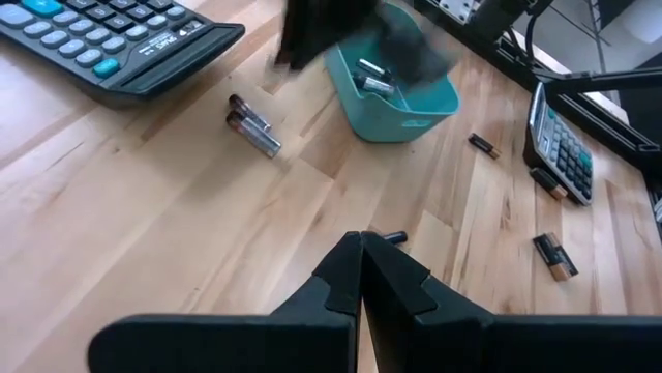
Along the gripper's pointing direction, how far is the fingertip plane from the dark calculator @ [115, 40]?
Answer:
About 166 mm along the axis.
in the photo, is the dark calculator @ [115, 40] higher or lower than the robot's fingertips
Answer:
The dark calculator @ [115, 40] is higher in the photo.
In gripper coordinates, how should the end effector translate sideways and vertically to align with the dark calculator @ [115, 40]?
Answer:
Shift 169 mm left and 75 mm up.
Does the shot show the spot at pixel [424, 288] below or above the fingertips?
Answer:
In the shot, the spot at pixel [424, 288] is below the fingertips.
